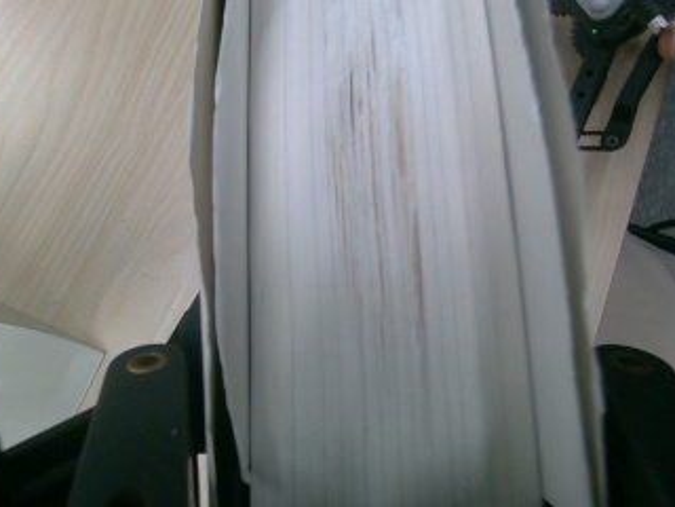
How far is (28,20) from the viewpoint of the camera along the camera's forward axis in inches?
11.67

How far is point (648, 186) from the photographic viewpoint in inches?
43.49

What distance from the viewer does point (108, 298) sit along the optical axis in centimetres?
25.9

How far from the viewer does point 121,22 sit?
30.0 cm

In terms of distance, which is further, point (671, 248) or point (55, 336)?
point (671, 248)

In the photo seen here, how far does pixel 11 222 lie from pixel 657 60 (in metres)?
0.359

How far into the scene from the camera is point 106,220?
27.0 centimetres

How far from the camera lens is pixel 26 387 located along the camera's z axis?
24.5 cm

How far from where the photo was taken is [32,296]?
0.257 metres

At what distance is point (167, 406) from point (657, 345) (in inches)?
14.67

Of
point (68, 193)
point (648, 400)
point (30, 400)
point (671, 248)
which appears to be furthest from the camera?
point (671, 248)

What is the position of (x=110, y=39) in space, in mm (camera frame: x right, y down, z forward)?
(-151, -143, 296)

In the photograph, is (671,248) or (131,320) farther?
(671,248)

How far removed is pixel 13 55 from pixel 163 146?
12.3 centimetres

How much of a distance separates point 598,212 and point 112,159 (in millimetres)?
303

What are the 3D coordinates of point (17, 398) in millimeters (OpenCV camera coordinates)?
(-177, 80, 244)

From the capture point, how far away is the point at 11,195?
0.884 ft

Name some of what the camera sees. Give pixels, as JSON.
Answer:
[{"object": "page block", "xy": [395, 254]}]
